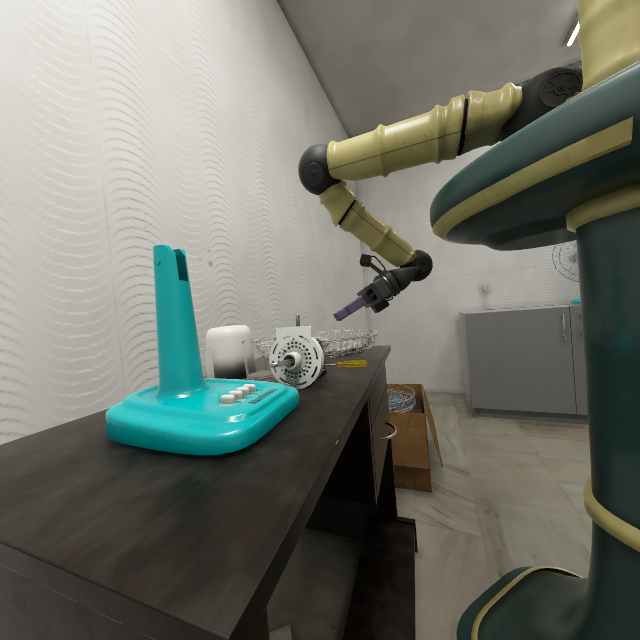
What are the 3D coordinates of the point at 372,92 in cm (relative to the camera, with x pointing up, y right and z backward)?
(190.1, 43.9, -213.6)

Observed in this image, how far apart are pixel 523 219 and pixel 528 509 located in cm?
132.2

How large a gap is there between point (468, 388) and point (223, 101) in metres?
2.42

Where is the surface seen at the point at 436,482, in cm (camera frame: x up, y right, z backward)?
(-81.4, 58.4, -128.0)

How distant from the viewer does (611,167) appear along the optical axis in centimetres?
22.6

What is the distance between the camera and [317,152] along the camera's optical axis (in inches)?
20.45

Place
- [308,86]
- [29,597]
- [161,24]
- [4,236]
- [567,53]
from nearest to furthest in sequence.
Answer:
[29,597] < [4,236] < [161,24] < [308,86] < [567,53]

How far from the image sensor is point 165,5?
0.80 meters

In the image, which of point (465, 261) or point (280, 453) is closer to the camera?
point (280, 453)

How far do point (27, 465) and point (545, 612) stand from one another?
2.680ft

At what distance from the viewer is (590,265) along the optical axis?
0.29 m

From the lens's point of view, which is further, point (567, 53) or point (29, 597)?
point (567, 53)

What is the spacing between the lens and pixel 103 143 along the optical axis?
2.031 ft

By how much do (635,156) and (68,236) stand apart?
0.87m

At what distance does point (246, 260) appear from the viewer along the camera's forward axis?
41.95 inches

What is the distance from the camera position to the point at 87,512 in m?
0.20

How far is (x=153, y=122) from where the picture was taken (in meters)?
0.74

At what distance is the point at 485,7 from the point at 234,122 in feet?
6.10

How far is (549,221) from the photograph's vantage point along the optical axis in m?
0.35

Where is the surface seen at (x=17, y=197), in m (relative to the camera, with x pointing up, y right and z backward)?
(0.231, -0.571, -0.483)

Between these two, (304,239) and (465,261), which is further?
(465,261)

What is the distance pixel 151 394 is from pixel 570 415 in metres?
2.45

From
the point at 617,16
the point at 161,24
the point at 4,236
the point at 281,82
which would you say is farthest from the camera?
the point at 281,82
